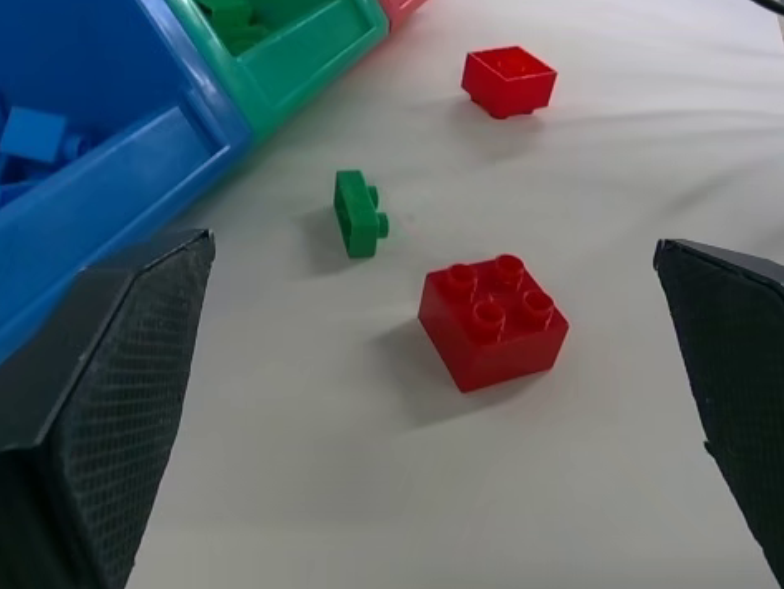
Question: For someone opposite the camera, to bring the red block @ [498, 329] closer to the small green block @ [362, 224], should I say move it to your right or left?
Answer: right

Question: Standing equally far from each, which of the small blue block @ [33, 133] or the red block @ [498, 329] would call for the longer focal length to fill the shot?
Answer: the small blue block

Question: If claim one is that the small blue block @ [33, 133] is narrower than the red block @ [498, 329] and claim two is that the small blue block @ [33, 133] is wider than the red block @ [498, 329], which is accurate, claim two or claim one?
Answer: claim one

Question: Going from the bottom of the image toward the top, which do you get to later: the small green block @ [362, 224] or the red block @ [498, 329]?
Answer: the small green block

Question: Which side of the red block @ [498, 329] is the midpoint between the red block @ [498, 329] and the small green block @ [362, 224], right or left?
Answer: left

